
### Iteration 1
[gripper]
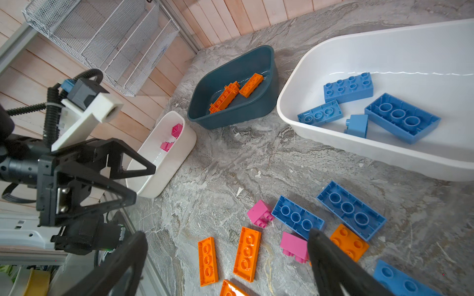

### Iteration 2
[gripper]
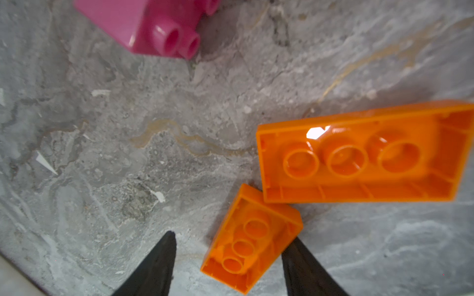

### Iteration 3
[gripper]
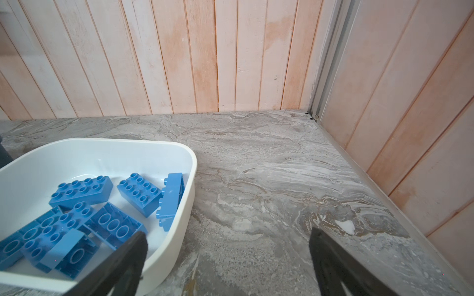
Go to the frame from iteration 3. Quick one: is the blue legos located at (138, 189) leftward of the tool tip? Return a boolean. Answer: True
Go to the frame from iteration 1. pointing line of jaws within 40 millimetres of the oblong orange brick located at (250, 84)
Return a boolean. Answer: False
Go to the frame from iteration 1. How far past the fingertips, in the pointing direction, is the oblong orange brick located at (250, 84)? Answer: Estimated 392 millimetres.
